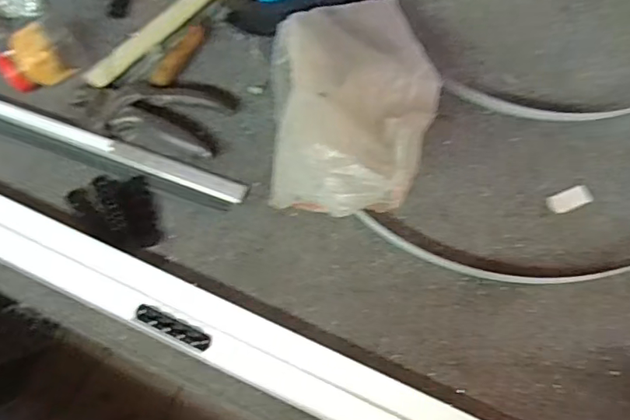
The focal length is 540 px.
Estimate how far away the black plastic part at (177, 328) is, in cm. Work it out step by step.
Edges: (135, 310), (210, 345)
True size: about 7.9 cm
Size in the image = sqrt((210 - 135)^2 + (345 - 310)^2) = 83 px
Distance from the camera = focal length * true size / size in the image = 540 * 7.9 / 83 = 51.4 cm
